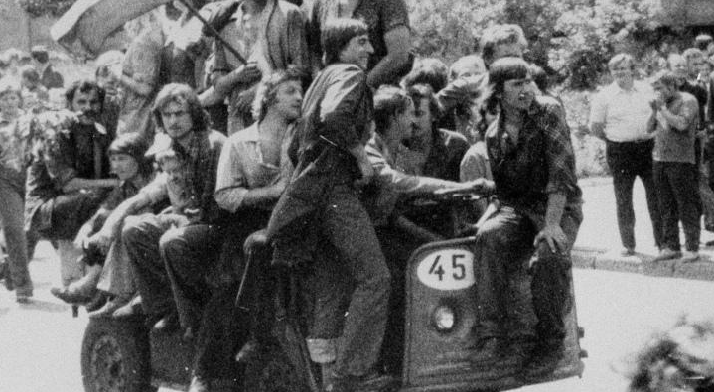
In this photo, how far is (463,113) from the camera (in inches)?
389

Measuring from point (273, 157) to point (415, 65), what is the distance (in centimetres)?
239

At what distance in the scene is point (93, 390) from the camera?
29.5 feet

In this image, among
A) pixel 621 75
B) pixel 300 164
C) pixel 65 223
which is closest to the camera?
pixel 300 164

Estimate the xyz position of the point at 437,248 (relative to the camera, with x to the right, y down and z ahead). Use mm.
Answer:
(328, 215, 7627)

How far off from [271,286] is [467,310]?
2.71ft

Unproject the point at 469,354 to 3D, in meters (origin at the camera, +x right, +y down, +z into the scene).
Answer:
(0.46, 0.65, 7.59)

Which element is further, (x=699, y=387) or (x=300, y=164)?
(x=300, y=164)

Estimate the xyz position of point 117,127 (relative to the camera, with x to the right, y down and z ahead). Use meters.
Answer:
(-1.40, -0.40, 10.93)

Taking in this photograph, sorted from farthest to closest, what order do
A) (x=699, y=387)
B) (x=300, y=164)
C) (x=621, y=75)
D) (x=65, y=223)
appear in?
(x=621, y=75), (x=65, y=223), (x=300, y=164), (x=699, y=387)

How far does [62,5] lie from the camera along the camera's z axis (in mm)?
34008

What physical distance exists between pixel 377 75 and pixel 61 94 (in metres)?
4.53

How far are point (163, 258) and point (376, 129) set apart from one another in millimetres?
1122

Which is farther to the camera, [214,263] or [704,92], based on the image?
[704,92]

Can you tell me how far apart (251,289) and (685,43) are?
26641mm

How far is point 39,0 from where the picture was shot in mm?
34281

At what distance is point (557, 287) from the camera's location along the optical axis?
7.62 m

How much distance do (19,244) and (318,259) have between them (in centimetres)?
696

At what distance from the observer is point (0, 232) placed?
51.8 feet

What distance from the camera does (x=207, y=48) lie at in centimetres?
970

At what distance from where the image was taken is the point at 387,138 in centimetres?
841

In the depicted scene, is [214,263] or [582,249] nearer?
[214,263]

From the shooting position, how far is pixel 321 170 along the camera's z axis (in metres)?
7.48
